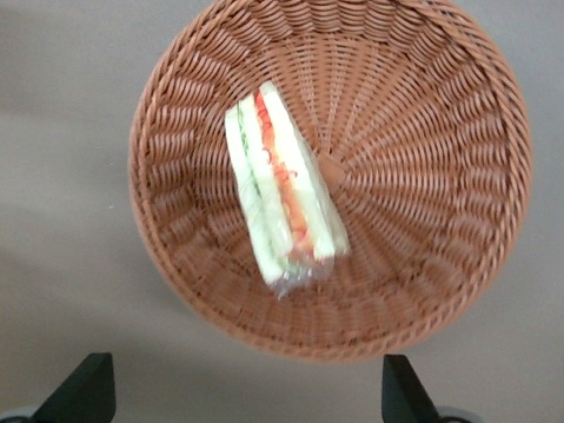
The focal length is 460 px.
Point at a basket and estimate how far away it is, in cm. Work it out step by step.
Location: (423, 80)
Opposite edges: (189, 303), (471, 21)
Apparent size = √((471 − 189)² + (303 − 21)²) = 399 px
True size ≈ 28.9 cm
Depth = focal length × true size ÷ apparent size = 460 × 28.9 ÷ 399 = 33.3 cm
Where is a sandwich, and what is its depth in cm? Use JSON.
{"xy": [283, 191], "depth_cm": 28.9}
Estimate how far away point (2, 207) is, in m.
0.413
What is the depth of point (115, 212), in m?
0.407
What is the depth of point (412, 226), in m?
0.379
